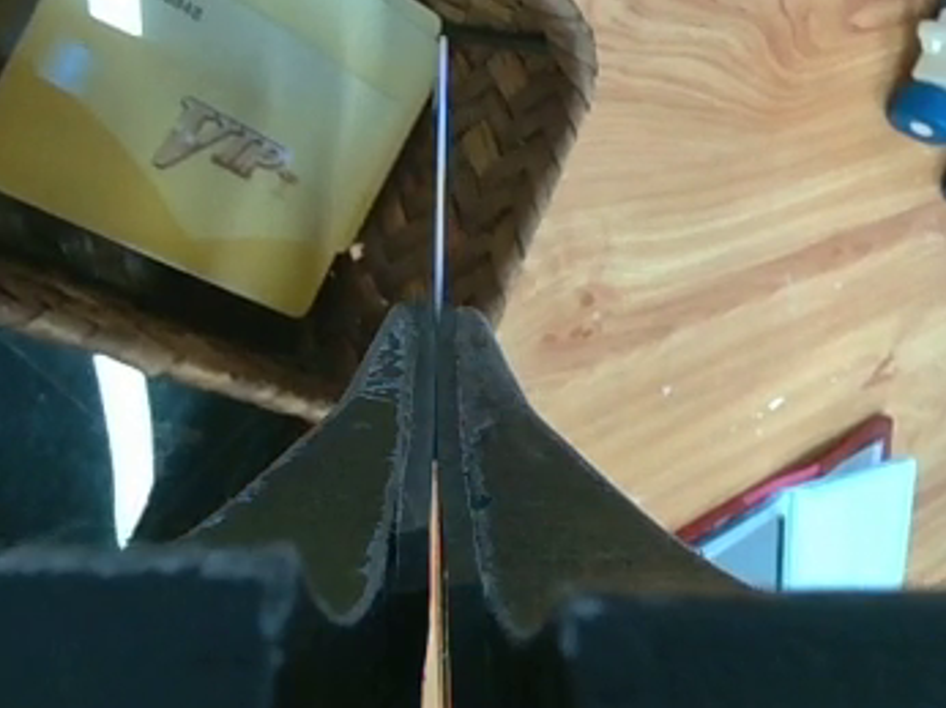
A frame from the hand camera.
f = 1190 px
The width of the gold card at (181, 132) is 2 inches.
